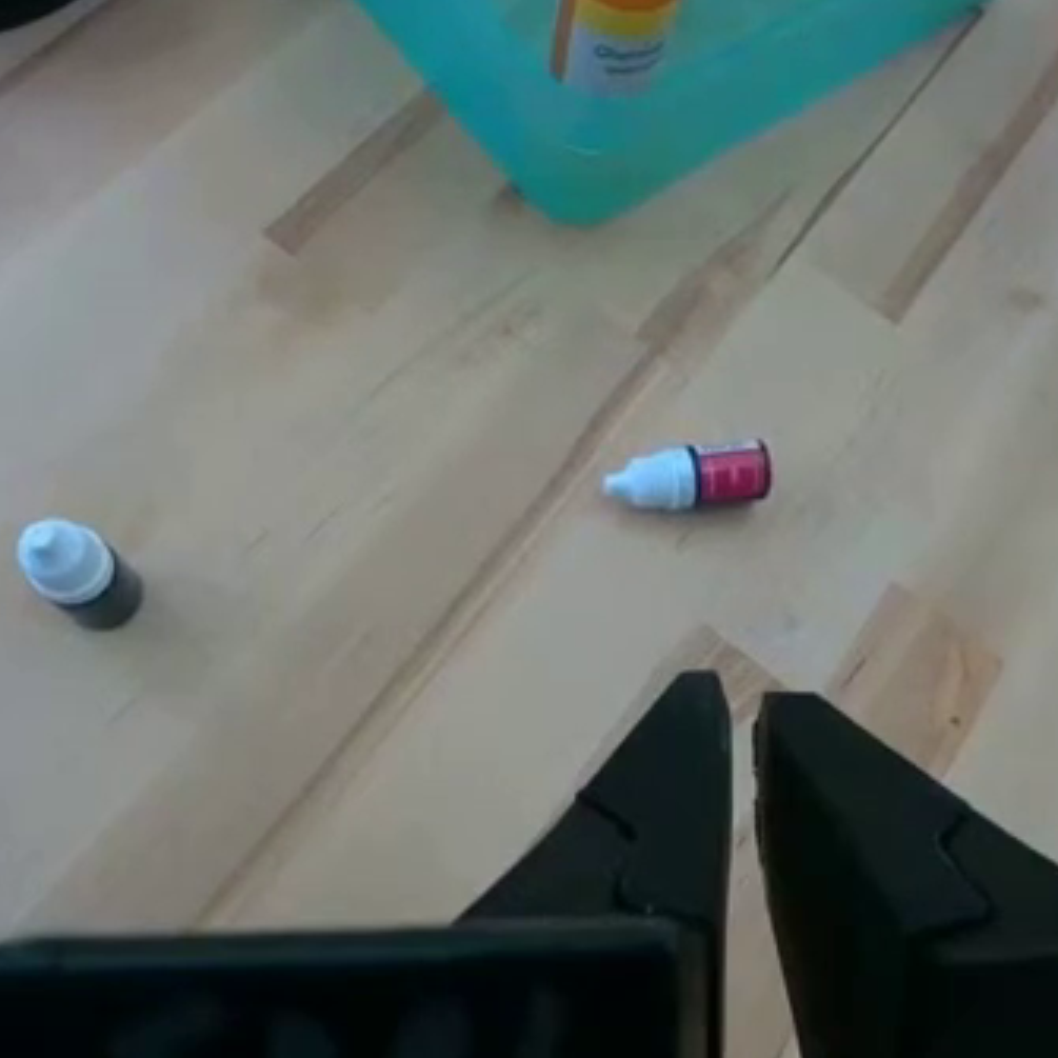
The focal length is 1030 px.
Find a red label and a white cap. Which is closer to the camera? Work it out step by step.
Red label: pixel (731, 465), depth ≈ 29.7 cm
White cap: pixel (64, 554), depth ≈ 23.0 cm
Comparison: 23.0 < 29.7
Answer: white cap
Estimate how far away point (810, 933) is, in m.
0.082
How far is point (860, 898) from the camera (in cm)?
7.1
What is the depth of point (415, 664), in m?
0.278
